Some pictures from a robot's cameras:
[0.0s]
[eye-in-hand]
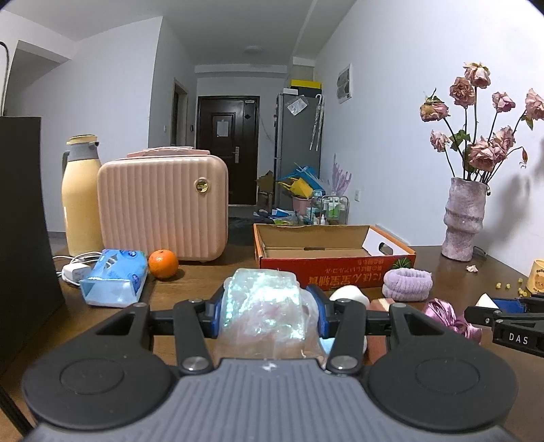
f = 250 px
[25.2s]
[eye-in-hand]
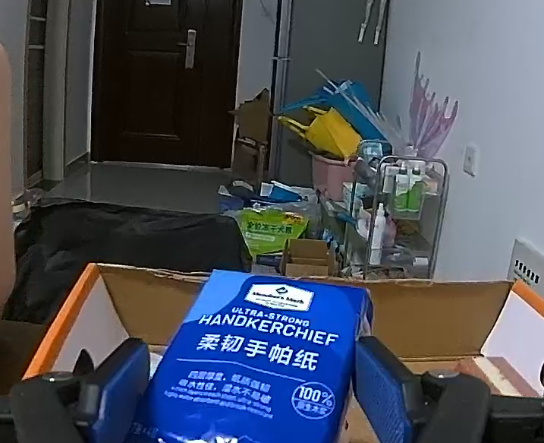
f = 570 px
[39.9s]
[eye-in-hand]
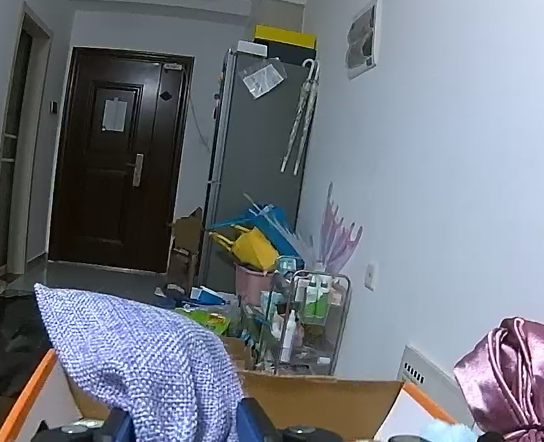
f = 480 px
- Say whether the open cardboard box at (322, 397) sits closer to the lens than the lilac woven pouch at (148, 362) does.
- no
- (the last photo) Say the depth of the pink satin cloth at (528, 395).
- Looks like 17.6 centimetres.
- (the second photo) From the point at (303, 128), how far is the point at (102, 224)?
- About 160.8 centimetres apart.
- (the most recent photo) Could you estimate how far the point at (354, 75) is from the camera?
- It's about 226.0 centimetres away.
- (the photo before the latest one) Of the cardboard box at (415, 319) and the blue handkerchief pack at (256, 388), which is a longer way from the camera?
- The cardboard box lies farther out.
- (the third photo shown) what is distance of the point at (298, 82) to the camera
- The depth is 291.8 centimetres.
